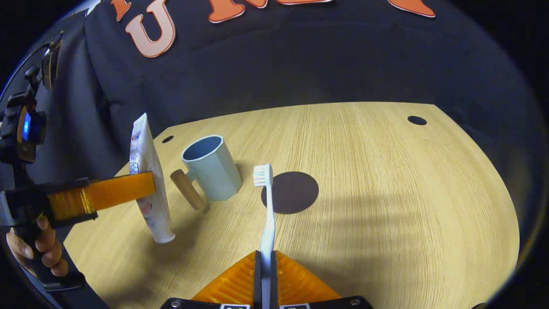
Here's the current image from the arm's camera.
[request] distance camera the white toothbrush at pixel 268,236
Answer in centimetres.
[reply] It's 14.2 cm away.
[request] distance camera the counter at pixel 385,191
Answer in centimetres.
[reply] I'd estimate 23.2 cm.
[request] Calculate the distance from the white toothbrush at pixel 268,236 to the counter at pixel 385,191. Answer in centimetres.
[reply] Around 18.8 cm.
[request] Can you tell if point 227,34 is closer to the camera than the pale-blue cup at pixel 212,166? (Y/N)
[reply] N
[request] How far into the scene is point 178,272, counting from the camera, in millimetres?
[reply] The depth is 182 mm.
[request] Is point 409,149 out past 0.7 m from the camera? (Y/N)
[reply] N
